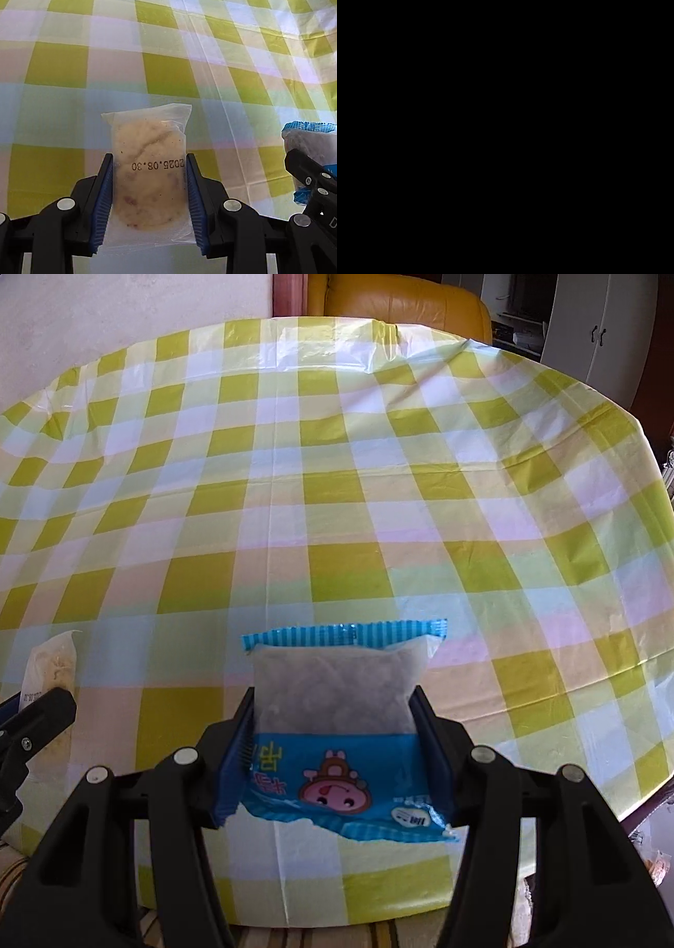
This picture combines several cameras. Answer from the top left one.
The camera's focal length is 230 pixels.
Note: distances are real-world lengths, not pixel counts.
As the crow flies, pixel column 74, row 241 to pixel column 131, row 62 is 20 cm.
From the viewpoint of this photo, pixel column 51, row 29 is 21 cm away.
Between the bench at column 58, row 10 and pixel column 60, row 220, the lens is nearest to pixel column 60, row 220.
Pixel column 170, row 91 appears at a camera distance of 23 cm.
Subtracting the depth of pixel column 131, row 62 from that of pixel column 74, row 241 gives -16 cm.
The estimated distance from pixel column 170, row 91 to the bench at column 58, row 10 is 16 cm.
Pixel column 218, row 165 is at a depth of 21 cm.
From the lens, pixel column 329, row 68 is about 36 cm away.
